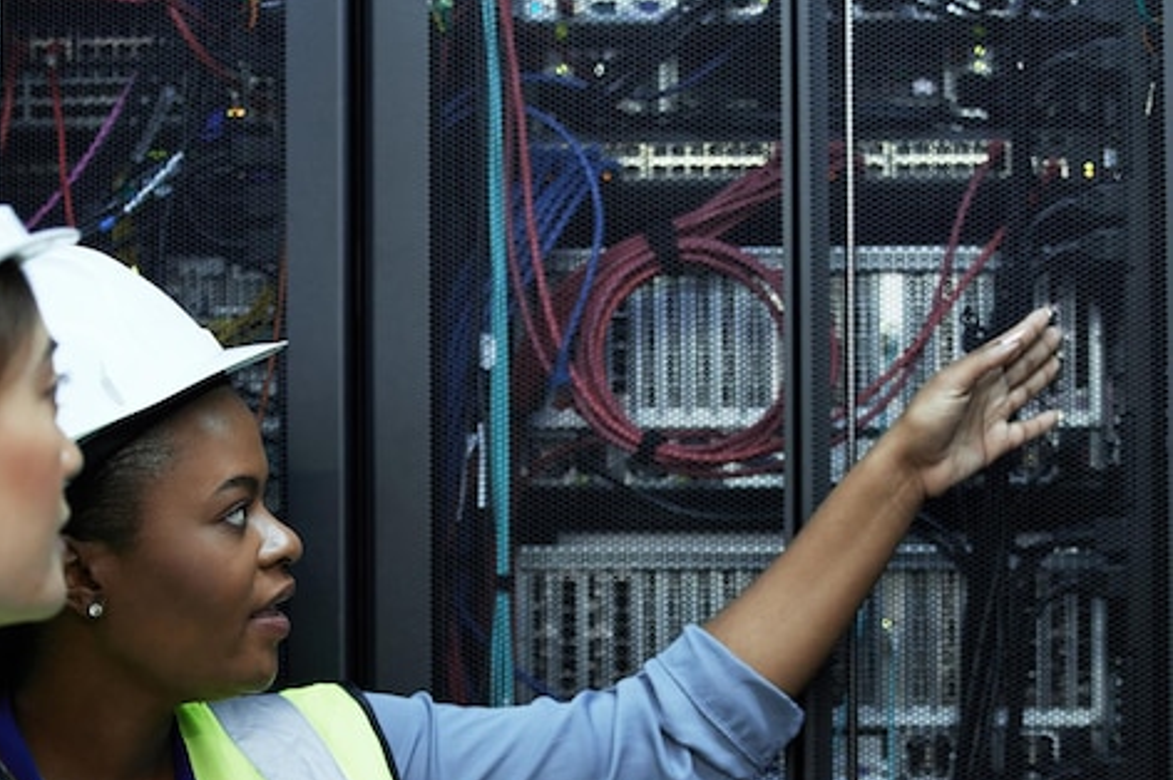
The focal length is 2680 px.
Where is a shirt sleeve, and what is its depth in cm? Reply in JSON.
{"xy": [582, 766], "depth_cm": 160.7}
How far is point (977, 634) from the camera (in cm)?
162.8
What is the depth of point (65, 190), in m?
1.682
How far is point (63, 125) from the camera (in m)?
1.680
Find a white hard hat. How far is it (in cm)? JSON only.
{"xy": [123, 341], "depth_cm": 154.7}
